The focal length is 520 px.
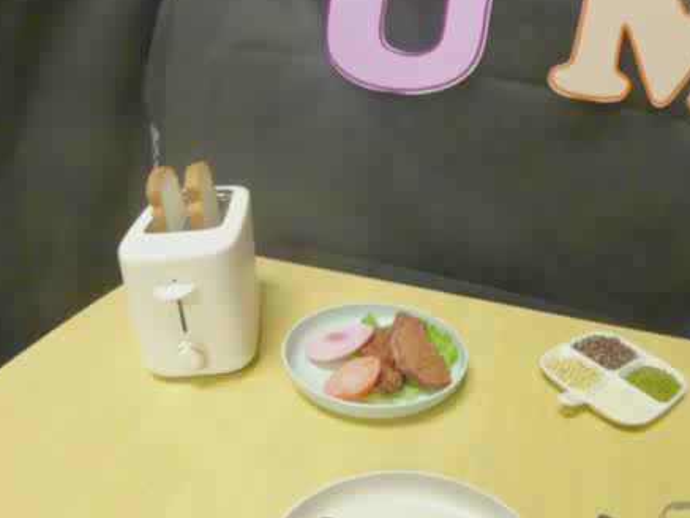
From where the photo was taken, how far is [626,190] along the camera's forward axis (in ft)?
2.137

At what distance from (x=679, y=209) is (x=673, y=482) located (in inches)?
17.98

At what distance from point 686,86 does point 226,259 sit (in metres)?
0.633

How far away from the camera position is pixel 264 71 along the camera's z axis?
0.777 m

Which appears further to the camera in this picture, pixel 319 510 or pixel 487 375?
pixel 487 375

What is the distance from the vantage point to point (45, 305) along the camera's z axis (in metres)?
0.829

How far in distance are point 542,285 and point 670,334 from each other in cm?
23.4

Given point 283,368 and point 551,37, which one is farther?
point 551,37

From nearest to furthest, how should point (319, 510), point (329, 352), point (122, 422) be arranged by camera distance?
point (319, 510), point (122, 422), point (329, 352)

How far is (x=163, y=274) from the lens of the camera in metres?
0.461

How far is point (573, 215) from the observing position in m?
0.694

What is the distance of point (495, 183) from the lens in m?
0.721

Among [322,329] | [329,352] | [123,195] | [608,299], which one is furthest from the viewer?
[123,195]

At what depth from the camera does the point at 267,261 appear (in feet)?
2.747

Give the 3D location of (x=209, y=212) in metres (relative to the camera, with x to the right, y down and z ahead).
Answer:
(-0.145, -0.058, 0.536)

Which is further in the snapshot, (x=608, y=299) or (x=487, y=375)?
(x=608, y=299)

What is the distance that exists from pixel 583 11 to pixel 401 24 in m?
0.253

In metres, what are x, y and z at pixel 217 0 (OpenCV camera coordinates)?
(-0.245, -0.497, 0.754)

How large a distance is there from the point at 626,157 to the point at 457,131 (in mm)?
243

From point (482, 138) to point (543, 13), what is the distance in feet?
0.751

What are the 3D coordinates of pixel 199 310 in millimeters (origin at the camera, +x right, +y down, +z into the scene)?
(-142, 52, 485)

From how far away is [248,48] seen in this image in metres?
0.769

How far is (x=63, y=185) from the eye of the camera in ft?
2.619
